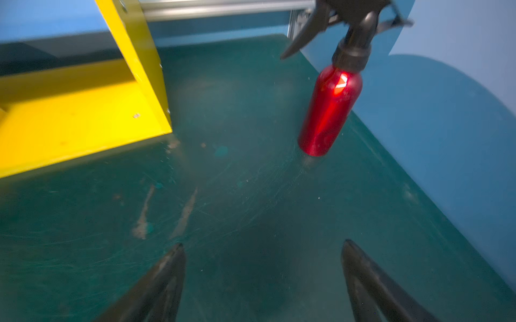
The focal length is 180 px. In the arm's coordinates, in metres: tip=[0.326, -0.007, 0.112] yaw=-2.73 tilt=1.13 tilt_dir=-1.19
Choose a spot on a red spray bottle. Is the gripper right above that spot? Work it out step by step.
Red spray bottle: at (337, 90)
Where the gripper would land: (252, 273)
Offset right in the image: about 0.081 m
Offset up in the image: about 0.135 m
Image right, in the arm's axes = (cos(yaw), sin(yaw)) = (cos(-2.73), sin(-2.73)) = (-0.916, -0.400)
Image up, in the arm's axes = (-sin(yaw), cos(yaw)) = (0.400, -0.916)
Move = offset right * image right + offset up * image up = 0.081 * (-0.916, -0.400) + 0.135 * (0.400, -0.916) = (-0.020, -0.156) m
New position = tip + move = (0.326, -0.007) + (-0.020, -0.156) = (0.306, -0.163) m
Length of the move = sqrt((-0.020)^2 + (-0.156)^2) = 0.157 m
Lined up (within 0.02 m)? 0.157 >= 0.02, so no
